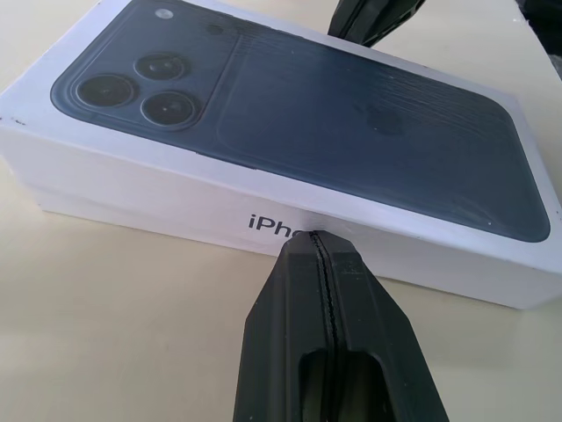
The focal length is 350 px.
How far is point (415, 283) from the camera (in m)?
0.12
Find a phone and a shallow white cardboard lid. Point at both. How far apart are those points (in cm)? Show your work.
Phone: pixel (184, 75), depth ≈ 10.9 cm
Shallow white cardboard lid: pixel (28, 110), depth ≈ 8.9 cm
Difference across the image ≈ 3.9 cm
Depth difference = 10.9 − 8.9 = 2.0 cm
Straight-line distance = √(difference across the image² + depth difference²) = √(3.9² + 2.0²) = 4.4 cm
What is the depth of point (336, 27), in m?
0.16
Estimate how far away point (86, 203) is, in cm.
10.9
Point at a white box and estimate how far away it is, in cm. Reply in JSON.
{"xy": [97, 171], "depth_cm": 9.4}
